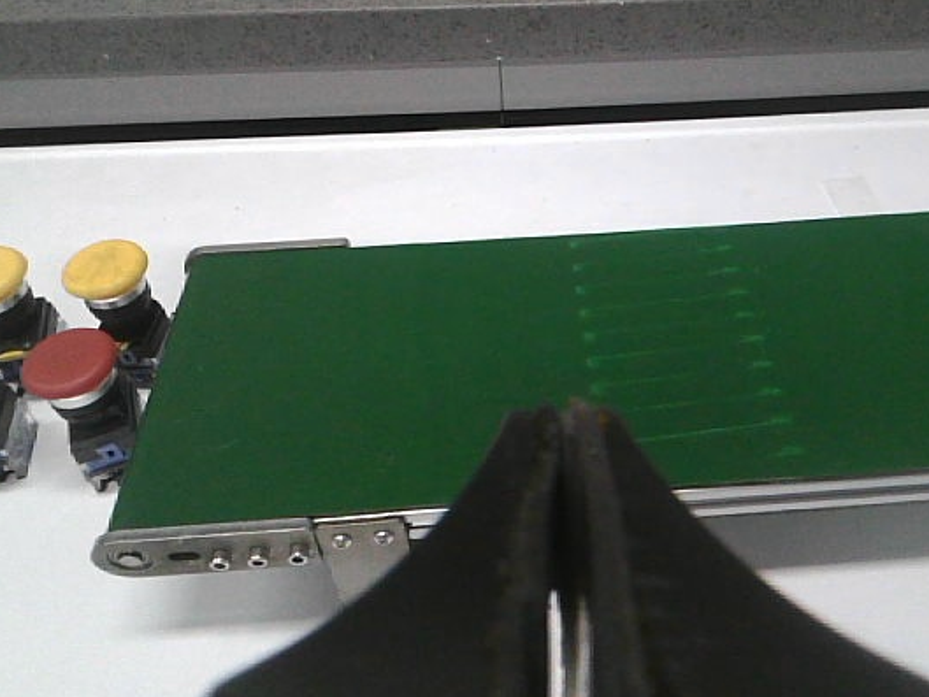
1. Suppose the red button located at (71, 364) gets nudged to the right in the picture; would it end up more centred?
Yes
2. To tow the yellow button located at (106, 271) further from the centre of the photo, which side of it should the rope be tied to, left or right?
Left
